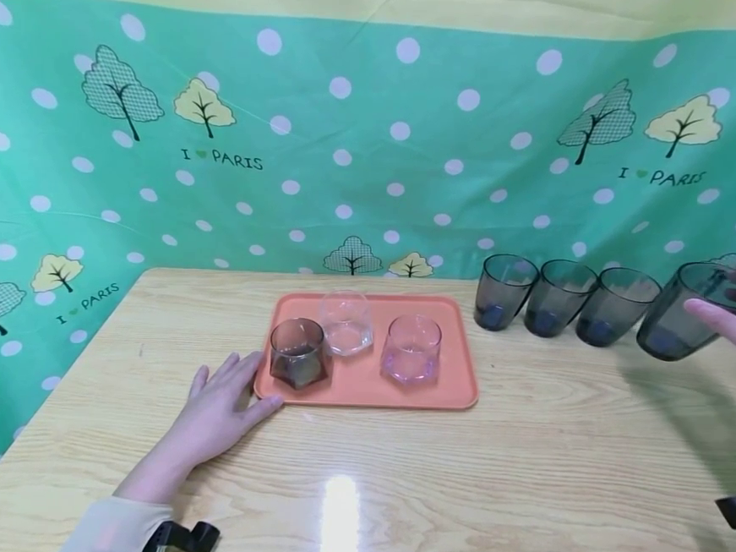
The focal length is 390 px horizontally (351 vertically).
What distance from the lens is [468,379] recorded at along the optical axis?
55.2 centimetres

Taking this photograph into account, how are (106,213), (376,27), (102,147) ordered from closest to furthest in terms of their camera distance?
1. (376,27)
2. (102,147)
3. (106,213)

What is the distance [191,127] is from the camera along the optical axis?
0.508 meters

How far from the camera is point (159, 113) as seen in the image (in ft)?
1.634

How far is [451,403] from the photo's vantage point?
1.741 feet

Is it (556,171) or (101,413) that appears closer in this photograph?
(101,413)

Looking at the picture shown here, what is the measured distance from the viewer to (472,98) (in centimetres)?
47.8

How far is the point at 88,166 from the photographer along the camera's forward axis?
56.9cm

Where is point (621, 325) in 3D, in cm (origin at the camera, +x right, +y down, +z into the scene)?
(36.4, 7.9, 58.4)

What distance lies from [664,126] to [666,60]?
3.61 inches

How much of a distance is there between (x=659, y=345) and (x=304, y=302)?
480mm

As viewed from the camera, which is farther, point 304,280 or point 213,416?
point 304,280

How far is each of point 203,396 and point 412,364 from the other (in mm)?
278

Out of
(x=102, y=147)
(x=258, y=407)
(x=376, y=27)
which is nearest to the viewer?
(x=376, y=27)

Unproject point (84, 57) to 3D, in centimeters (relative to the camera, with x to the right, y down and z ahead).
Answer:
(-34.1, -29.1, 45.4)

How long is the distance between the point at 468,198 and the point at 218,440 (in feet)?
1.601

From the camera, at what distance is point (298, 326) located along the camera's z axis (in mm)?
554

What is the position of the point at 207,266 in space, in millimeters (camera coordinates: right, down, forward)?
(-300, -20, 723)

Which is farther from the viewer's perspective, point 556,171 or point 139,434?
point 556,171

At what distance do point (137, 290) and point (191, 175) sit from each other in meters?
0.282

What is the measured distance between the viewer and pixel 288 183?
1.876 feet

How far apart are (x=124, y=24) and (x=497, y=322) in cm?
64.5

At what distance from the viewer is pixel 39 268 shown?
582mm
